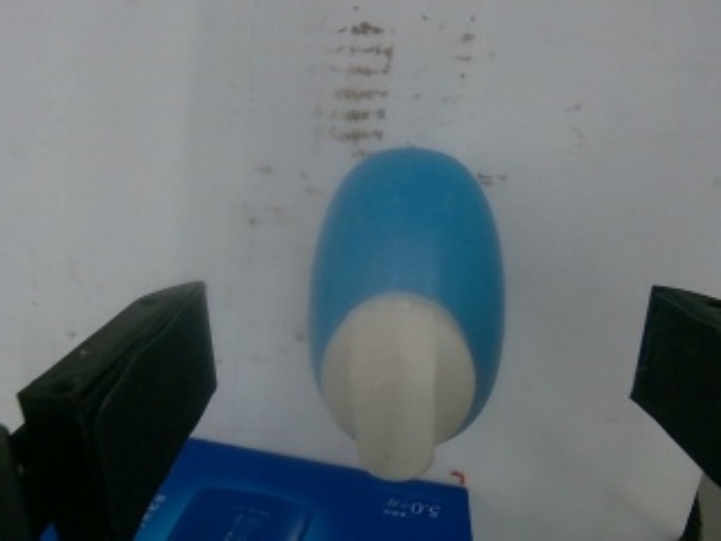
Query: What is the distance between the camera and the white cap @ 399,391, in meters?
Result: It's roughly 0.095 metres from the lens.
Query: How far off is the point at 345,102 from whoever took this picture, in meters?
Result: Depth: 0.272 metres.
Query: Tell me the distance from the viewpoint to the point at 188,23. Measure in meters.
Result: The depth is 0.274 metres.
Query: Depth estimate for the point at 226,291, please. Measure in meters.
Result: 0.306 metres from the camera.
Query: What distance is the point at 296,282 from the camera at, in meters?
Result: The point at 296,282 sits about 0.298 metres away.
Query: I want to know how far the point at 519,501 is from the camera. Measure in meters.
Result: Maybe 0.311 metres.
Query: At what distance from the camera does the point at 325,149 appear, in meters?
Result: 0.279 metres from the camera.
